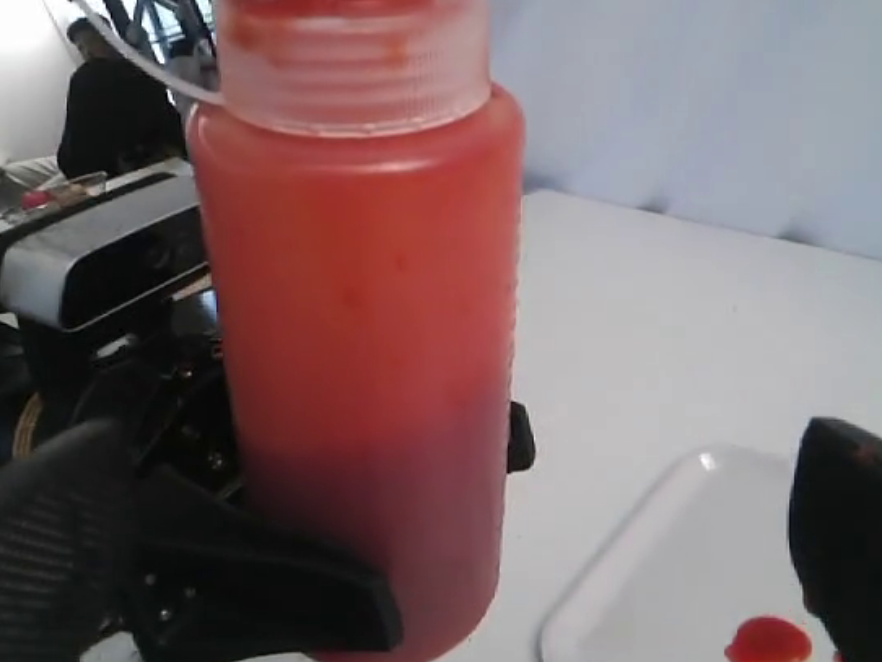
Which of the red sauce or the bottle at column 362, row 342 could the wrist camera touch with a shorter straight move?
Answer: The bottle.
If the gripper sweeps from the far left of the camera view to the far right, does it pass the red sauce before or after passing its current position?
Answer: After.
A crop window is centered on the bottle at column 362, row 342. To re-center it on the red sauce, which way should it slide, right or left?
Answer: Right.
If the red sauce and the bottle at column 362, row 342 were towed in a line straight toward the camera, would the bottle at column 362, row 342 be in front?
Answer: Yes.
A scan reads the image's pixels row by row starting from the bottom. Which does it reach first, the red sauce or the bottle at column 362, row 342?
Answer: The red sauce.
